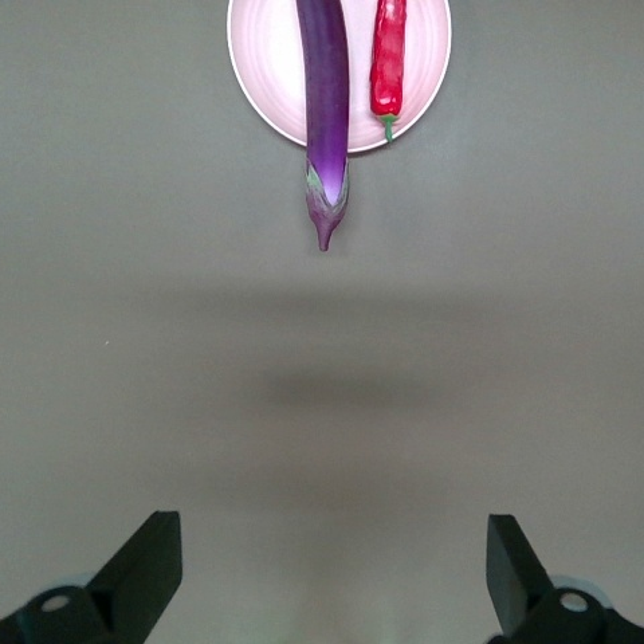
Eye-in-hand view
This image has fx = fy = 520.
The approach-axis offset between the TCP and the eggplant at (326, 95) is 0.300 meters.
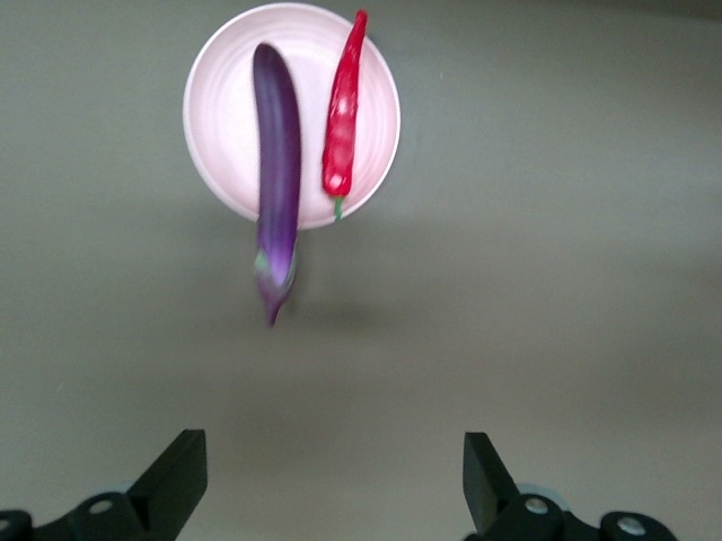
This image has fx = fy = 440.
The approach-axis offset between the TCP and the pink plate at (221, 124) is 0.266 meters.
